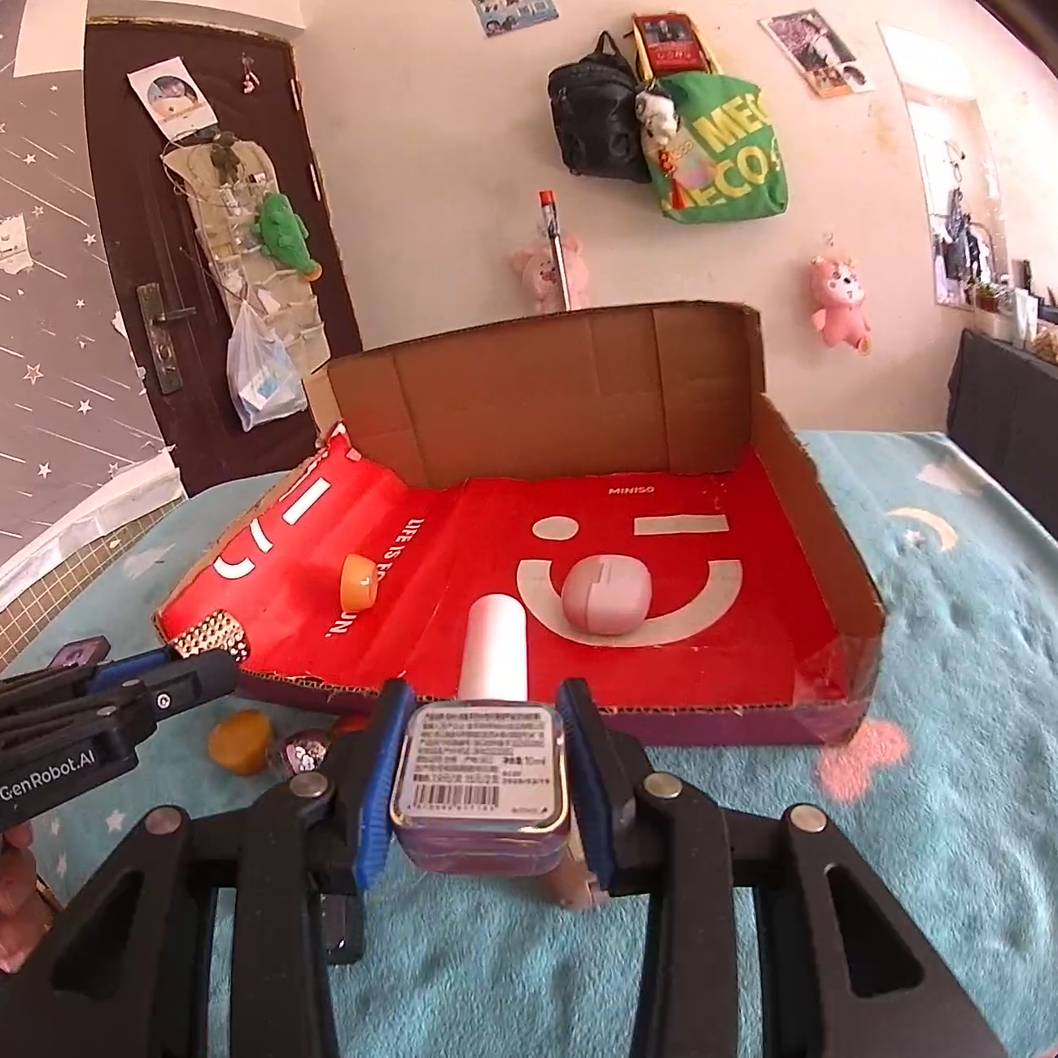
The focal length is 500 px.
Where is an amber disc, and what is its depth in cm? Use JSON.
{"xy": [237, 736], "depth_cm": 22.0}
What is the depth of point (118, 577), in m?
0.472
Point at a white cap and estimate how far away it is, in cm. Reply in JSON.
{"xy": [495, 651], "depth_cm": 12.4}
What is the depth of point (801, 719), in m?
0.146
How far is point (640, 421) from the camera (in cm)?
36.0
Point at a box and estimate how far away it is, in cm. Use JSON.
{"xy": [810, 529], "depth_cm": 20.9}
